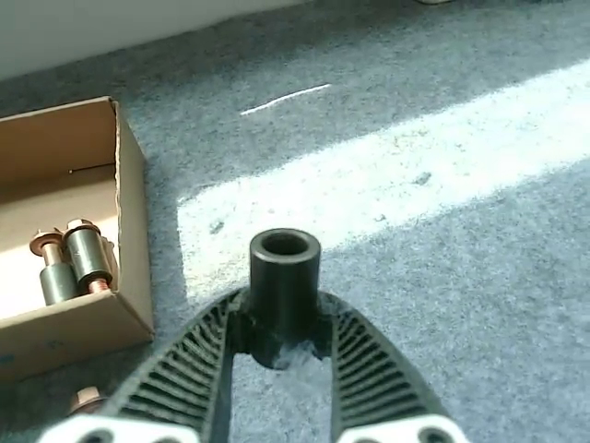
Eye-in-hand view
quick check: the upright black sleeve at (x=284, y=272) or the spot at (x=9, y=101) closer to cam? the upright black sleeve at (x=284, y=272)
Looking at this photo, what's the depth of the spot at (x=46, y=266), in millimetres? roughly 242 mm
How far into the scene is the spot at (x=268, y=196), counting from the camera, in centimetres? roughly 28.2 cm
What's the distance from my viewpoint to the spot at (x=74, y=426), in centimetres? roughly 7.0 cm
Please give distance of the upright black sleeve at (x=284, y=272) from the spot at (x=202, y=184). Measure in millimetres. roughly 206 mm
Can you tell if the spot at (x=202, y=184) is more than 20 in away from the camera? nope
